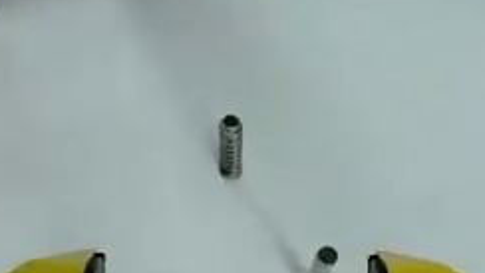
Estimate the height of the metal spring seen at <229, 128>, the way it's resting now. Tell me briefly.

It's 5.7 cm tall.

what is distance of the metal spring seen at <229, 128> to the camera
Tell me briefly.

26.4 cm or so.

